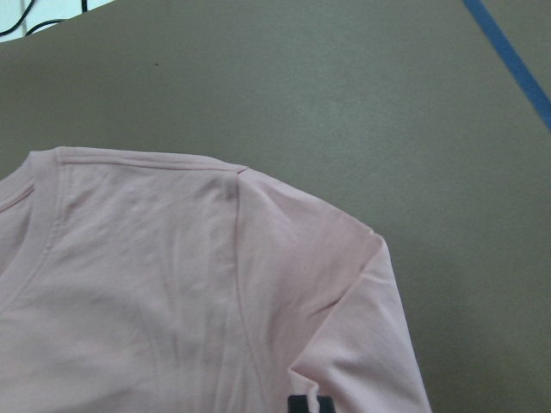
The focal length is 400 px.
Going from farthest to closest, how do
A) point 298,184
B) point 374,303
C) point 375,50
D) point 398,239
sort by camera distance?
1. point 375,50
2. point 298,184
3. point 398,239
4. point 374,303

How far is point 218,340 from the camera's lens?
213 millimetres

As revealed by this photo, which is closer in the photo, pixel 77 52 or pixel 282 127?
pixel 282 127

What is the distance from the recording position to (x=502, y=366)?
0.623 ft

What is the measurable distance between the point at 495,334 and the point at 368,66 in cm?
17.4

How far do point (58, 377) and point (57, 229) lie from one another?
0.292 ft

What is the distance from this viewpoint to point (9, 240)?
257 mm

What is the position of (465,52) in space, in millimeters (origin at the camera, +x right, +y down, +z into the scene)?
(120, -97, 252)

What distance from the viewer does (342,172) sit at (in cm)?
23.8

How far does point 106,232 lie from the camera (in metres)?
0.247

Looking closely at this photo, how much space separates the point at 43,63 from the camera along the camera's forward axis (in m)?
0.309

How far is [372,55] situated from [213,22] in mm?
120

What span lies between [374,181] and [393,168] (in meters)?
0.014

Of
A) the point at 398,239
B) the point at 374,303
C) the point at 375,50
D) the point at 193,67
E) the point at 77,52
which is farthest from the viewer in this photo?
the point at 77,52

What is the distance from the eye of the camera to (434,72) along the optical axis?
0.251 metres

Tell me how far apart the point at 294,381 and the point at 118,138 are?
0.197 metres

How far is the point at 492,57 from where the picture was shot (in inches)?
9.75

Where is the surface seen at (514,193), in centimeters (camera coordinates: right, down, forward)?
(13.0, -0.7, 21.7)

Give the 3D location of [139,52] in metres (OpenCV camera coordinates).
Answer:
(-0.102, -0.114, 0.297)

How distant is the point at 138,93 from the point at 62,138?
6.2 centimetres

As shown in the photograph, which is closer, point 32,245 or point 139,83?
point 32,245

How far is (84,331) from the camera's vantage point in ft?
0.747
